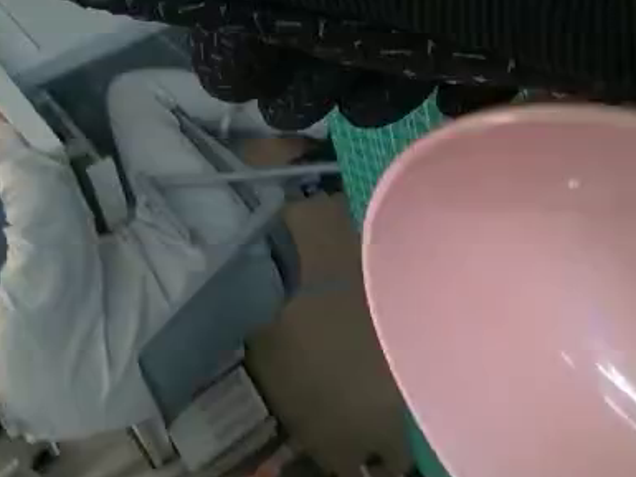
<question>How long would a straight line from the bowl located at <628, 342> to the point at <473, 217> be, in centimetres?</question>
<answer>~6.2 centimetres</answer>
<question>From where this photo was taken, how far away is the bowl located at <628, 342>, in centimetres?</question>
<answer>~17.3 centimetres</answer>
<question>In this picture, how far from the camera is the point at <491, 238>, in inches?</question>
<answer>~6.1 inches</answer>
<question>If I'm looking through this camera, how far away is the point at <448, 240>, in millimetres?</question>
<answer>~150 millimetres</answer>
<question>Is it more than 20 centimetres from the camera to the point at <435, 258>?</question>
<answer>no</answer>
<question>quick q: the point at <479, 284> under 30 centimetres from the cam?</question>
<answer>yes</answer>
